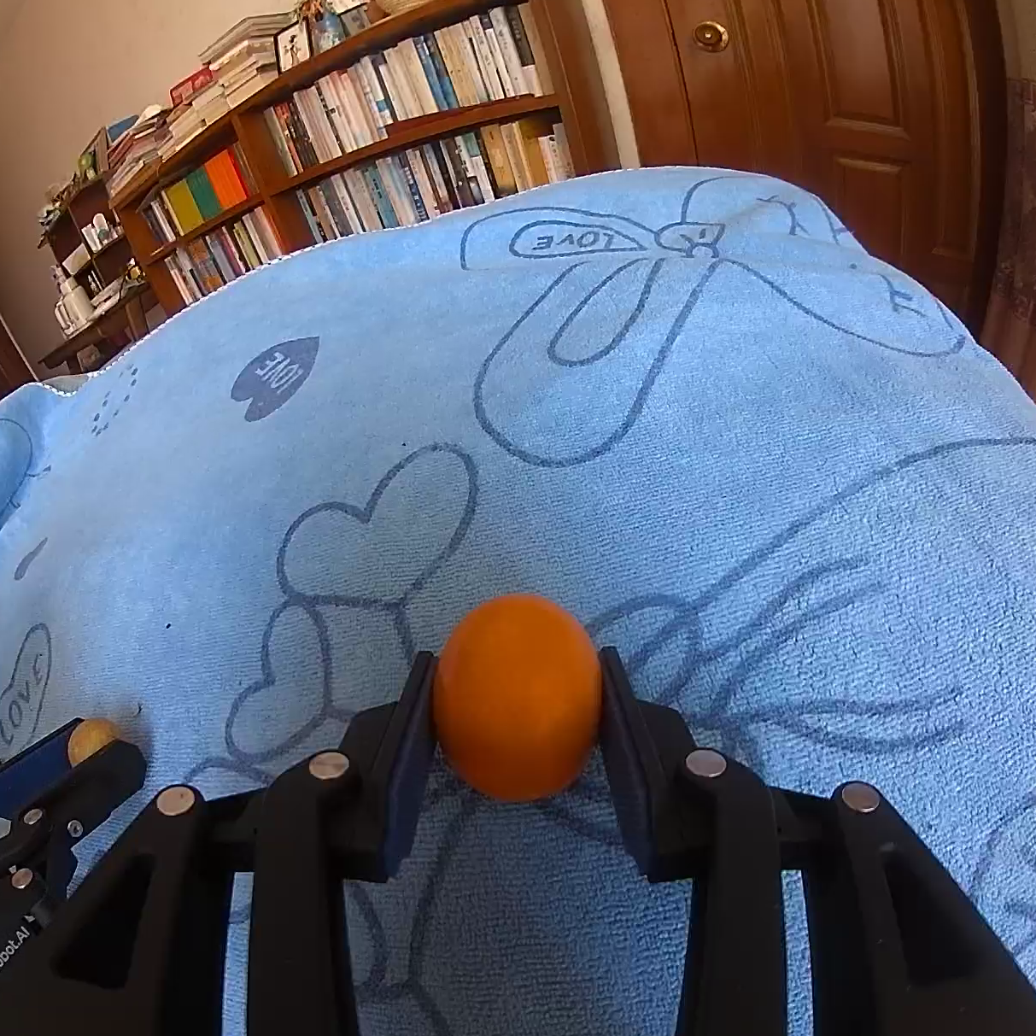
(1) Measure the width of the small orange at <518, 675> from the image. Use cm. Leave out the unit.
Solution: 3.3
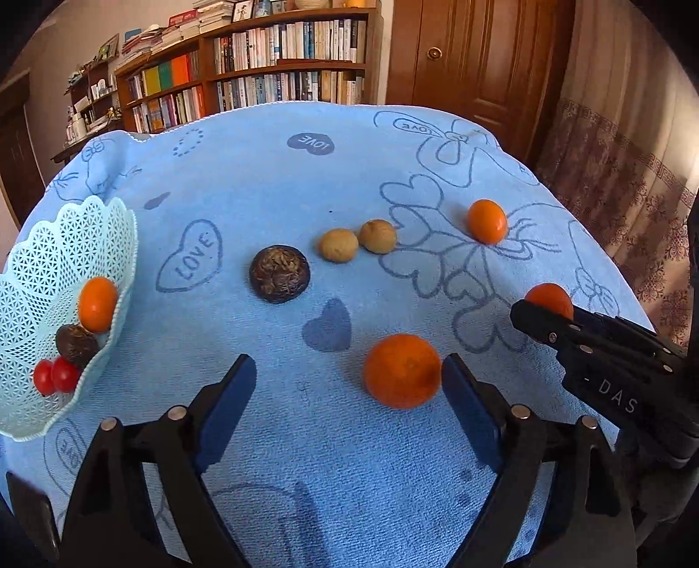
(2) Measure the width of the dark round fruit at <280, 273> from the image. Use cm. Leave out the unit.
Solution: 3.9
